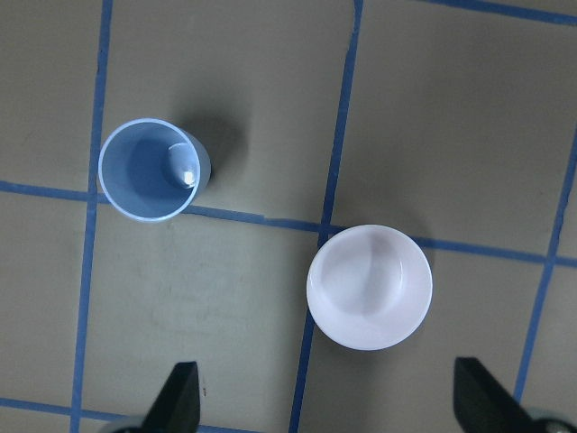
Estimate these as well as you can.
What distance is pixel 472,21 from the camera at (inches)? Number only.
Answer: 16.0
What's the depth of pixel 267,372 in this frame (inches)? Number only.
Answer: 18.3
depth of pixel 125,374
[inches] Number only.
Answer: 18.3
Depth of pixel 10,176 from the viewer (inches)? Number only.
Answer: 16.8
